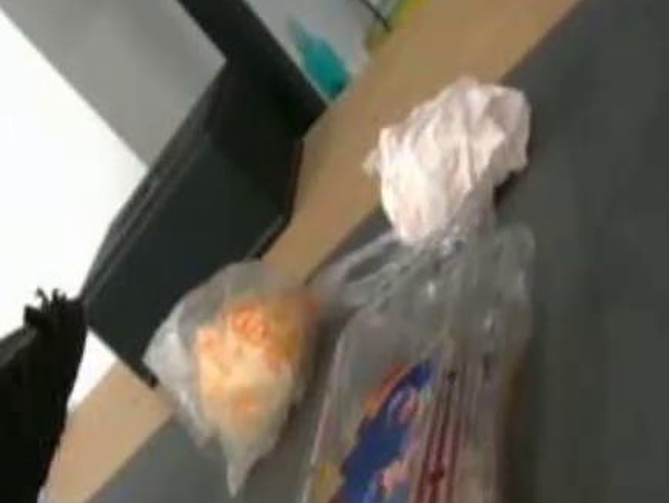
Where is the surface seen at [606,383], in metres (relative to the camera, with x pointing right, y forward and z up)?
(0.099, 0.269, -0.036)

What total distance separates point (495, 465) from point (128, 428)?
51.4cm

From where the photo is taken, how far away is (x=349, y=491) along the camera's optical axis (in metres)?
0.295

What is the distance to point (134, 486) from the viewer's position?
0.615 m

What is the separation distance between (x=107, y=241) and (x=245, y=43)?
23.8 cm

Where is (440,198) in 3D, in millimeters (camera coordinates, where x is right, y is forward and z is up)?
(55, 388, 20)

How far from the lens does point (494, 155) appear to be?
0.380 meters

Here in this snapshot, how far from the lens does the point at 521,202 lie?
37.4cm

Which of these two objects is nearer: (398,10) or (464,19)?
(464,19)

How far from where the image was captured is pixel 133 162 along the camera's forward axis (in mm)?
811

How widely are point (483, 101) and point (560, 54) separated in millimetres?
63

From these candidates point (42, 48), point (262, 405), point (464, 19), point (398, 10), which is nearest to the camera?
point (262, 405)

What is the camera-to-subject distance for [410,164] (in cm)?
39.5

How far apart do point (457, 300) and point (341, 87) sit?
0.721 m

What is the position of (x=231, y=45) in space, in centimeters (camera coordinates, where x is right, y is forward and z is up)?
(-11.8, 88.0, 17.7)

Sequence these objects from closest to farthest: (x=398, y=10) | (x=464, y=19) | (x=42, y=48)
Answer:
(x=464, y=19)
(x=42, y=48)
(x=398, y=10)

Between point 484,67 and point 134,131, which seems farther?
point 134,131

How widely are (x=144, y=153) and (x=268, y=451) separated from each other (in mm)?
447

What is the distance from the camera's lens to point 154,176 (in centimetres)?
73.1

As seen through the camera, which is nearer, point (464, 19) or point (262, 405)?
point (262, 405)

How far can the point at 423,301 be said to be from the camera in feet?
1.154

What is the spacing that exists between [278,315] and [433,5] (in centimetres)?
28.5

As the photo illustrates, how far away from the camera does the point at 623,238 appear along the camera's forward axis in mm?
302
